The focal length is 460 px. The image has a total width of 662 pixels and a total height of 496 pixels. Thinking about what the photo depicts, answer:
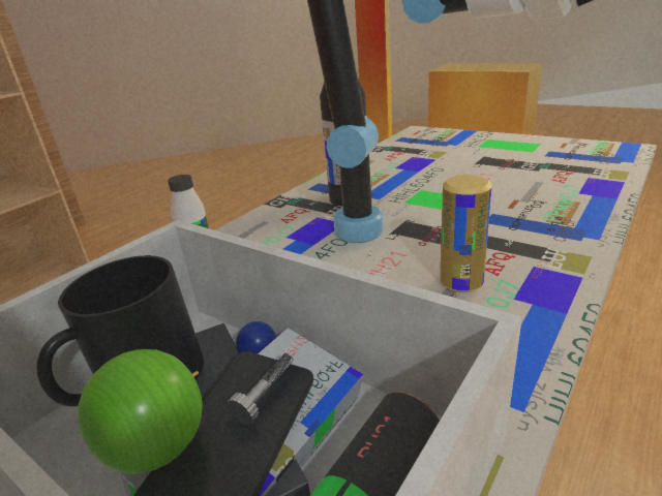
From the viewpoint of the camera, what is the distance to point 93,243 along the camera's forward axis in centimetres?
247.1

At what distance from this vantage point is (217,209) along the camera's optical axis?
2.742 meters

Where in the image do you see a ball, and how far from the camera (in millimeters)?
[254,337], 435 millimeters

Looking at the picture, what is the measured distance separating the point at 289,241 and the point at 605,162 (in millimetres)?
646

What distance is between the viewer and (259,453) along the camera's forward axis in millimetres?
321

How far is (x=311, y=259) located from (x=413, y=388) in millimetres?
143

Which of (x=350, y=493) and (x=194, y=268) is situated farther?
(x=194, y=268)

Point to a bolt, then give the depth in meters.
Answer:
(246, 404), 0.329 meters

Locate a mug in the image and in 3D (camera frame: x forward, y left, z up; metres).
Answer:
(124, 324), at (0.355, 0.159, -0.059)

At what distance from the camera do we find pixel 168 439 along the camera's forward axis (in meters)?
0.278

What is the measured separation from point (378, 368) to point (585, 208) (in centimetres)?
50.9

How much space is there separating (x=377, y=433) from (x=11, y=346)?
0.321 meters

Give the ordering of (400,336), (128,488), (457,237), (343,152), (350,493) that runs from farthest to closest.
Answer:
(343,152) > (457,237) > (400,336) > (128,488) > (350,493)

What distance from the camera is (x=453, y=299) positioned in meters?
0.346

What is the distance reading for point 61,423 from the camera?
427 mm

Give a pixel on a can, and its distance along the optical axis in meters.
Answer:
(464, 231), 0.515 meters

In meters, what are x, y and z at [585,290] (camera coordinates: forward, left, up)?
(0.540, -0.299, -0.050)

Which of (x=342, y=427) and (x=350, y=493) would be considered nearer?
(x=350, y=493)

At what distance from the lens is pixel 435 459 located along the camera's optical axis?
229 millimetres

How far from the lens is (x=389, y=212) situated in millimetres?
782

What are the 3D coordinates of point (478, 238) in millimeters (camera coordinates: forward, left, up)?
(520, -167, 11)
